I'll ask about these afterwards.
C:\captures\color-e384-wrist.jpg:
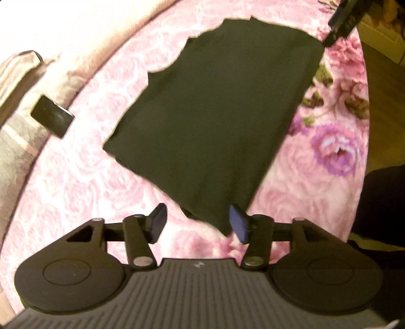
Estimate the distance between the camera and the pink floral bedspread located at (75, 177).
34.4 centimeters

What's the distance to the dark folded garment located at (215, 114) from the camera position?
31.8 centimeters

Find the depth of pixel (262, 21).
40.1 centimeters

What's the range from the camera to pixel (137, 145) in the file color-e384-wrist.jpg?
32.2 centimeters

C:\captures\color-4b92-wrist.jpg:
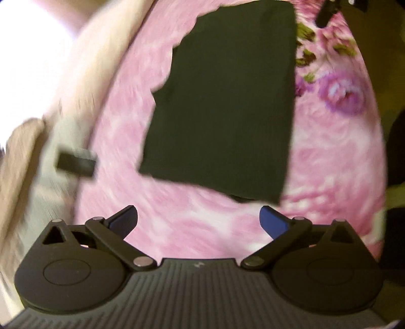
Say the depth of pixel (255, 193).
26.3 centimeters

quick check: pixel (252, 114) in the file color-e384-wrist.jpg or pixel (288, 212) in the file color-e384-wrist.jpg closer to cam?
Pixel (288, 212) in the file color-e384-wrist.jpg

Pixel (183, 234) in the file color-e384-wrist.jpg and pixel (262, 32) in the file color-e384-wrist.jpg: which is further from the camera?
Pixel (262, 32) in the file color-e384-wrist.jpg

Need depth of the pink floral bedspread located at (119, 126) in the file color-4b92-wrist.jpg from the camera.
44.9 centimeters

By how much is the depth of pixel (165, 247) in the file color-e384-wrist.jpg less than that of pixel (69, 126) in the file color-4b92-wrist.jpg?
21.3 centimeters

